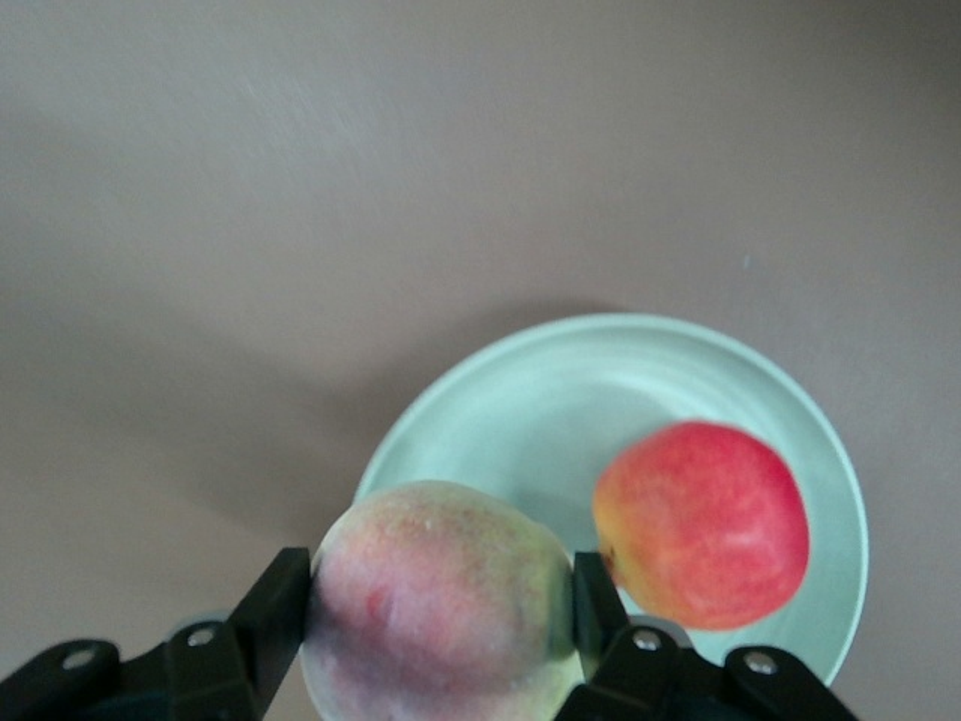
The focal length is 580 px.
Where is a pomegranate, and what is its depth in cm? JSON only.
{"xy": [704, 523], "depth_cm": 20.5}
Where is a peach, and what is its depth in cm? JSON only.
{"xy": [443, 603], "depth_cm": 13.7}
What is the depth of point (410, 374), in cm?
26.1
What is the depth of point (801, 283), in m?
0.265
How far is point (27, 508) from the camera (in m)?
0.261
